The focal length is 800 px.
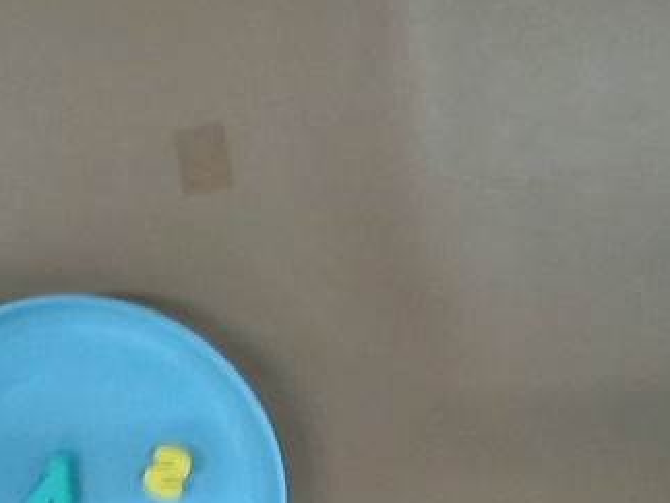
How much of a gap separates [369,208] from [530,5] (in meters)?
0.12

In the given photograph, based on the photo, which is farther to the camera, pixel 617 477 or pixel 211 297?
pixel 617 477

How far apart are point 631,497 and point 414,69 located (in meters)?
0.23

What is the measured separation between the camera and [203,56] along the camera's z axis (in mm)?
367

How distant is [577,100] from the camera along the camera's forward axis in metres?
0.39

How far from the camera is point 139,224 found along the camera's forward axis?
1.215 feet

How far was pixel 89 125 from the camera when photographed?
364 millimetres

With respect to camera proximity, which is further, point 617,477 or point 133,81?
point 617,477

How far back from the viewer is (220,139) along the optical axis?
14.59 inches

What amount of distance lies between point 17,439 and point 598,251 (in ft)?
0.95

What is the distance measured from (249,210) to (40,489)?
16.8 centimetres

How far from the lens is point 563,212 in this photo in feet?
1.28

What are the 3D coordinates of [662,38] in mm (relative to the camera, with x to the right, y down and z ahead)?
(146, -95, 387)

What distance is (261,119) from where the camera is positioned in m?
0.37

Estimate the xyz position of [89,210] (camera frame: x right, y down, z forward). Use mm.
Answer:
(-115, -20, 367)

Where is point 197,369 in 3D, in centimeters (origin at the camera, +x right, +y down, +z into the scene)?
(-6.5, 5.6, 37.1)

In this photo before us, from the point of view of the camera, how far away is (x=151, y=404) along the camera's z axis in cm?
37.3

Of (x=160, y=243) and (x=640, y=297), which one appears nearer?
(x=160, y=243)

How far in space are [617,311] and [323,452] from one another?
6.07 inches

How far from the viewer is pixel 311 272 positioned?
1.247 feet

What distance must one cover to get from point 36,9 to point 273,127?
0.12 meters
